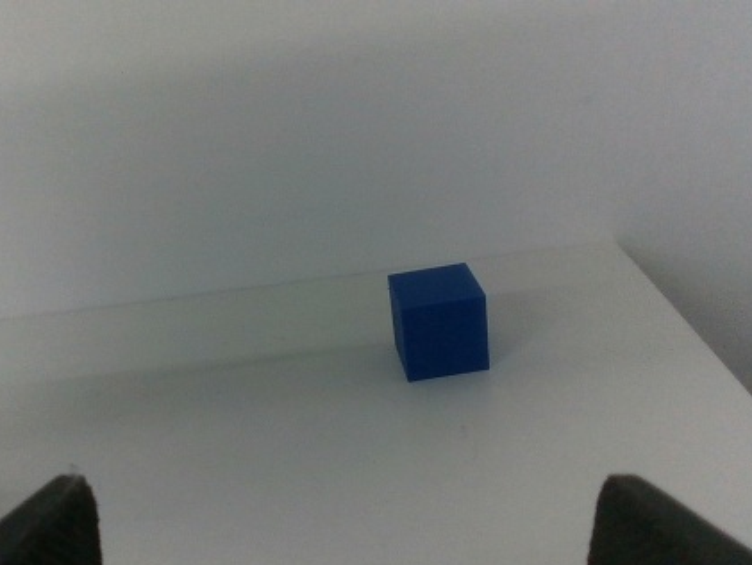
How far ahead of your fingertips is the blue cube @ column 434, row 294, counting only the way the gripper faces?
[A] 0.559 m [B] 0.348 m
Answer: B
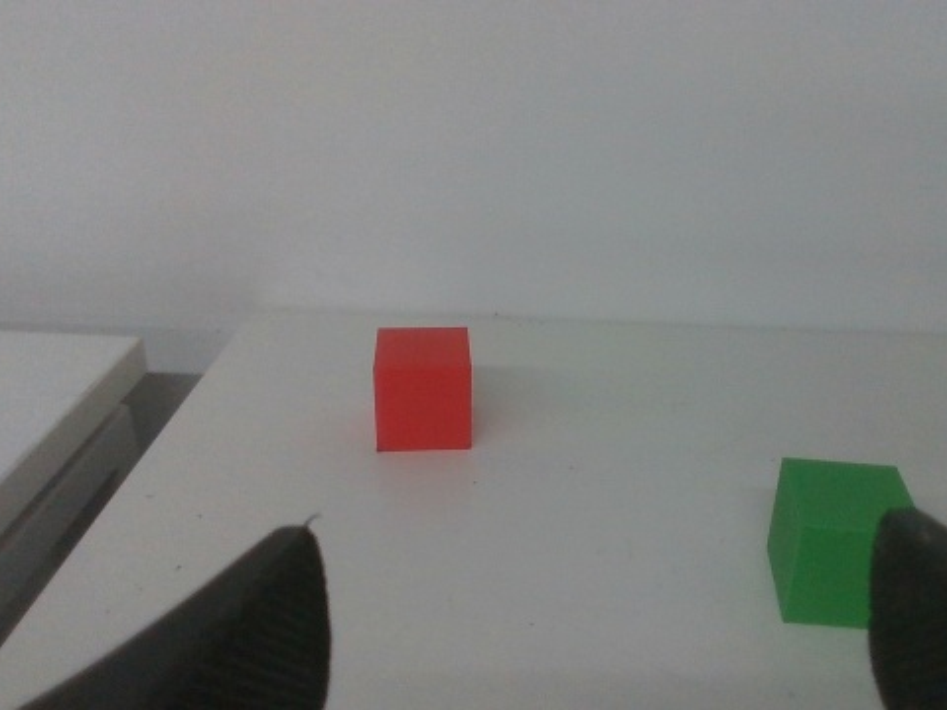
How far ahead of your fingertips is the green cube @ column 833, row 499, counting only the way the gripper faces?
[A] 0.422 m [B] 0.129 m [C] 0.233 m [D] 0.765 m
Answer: C
